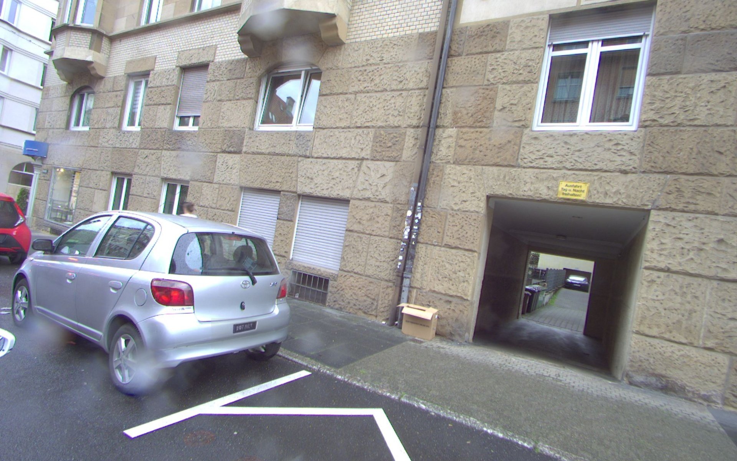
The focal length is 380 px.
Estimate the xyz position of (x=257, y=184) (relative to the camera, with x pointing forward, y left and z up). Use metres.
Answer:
(8.91, 2.65, 1.28)

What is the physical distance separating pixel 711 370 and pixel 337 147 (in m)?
6.74

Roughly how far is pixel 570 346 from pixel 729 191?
632 centimetres

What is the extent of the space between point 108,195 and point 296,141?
816 centimetres

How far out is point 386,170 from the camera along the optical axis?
7130mm

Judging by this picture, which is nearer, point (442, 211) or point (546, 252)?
point (442, 211)

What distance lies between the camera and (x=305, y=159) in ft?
26.9

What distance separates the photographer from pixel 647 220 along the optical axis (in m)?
5.61

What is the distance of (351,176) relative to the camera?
24.8ft

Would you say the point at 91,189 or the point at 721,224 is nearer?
the point at 721,224

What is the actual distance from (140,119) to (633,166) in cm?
1347

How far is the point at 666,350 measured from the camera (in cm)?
486

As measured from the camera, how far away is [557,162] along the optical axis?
5.69 m

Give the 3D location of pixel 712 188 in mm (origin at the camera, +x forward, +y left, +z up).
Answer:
(4784, -4320, 639)

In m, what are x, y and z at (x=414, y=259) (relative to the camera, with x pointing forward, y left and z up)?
(6.67, -0.78, -0.32)

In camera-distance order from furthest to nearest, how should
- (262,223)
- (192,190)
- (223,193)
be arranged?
(192,190) > (223,193) > (262,223)

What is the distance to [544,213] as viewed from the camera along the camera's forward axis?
7186 millimetres

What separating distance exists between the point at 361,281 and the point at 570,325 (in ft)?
37.8

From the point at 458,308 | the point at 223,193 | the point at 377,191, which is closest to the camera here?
the point at 458,308

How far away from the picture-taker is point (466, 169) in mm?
6389

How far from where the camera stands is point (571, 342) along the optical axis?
35.3 feet

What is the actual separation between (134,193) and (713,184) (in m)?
13.5

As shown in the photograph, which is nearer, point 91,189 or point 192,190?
point 192,190
